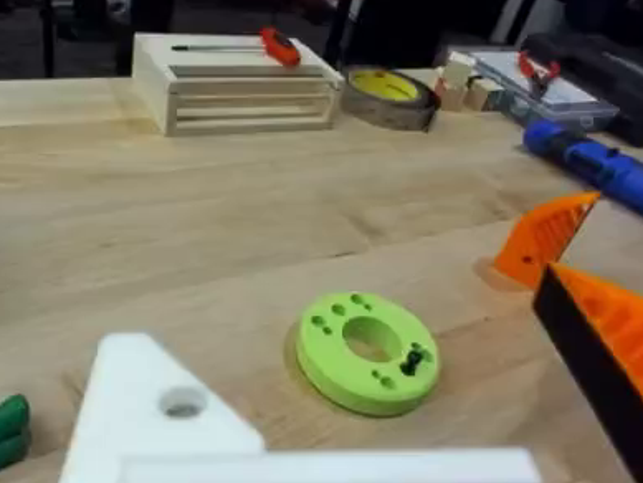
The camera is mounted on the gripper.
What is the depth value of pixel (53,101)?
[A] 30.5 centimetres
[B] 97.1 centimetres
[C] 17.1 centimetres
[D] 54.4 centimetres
D
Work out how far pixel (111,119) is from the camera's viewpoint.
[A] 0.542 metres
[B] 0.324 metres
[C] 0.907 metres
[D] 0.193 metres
A
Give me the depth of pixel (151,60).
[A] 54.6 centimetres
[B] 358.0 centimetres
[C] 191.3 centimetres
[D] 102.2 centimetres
A
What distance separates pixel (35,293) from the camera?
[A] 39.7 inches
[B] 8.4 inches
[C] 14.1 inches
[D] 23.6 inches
C
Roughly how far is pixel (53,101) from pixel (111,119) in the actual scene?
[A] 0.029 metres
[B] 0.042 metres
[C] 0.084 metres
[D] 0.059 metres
D
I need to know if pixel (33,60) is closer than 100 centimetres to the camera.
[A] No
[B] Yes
A
